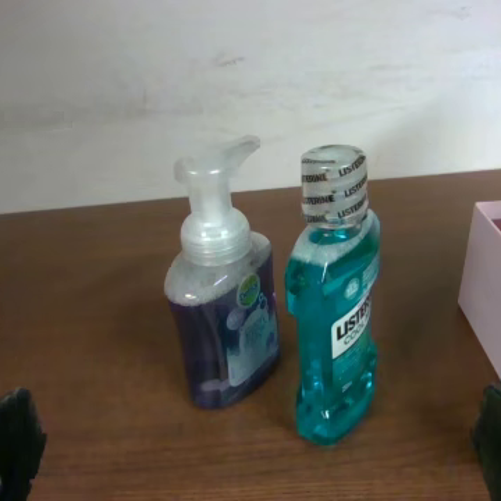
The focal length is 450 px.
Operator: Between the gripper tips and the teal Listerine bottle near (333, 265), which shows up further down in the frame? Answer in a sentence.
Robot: In the frame, the gripper tips appear further down.
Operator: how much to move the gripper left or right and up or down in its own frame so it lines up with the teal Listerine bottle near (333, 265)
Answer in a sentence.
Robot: It's 3.4 cm right and 2.6 cm down in the gripper's frame.
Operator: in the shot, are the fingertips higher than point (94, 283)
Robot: No.
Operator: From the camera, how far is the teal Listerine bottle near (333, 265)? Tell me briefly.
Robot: Looks like 21.1 cm.
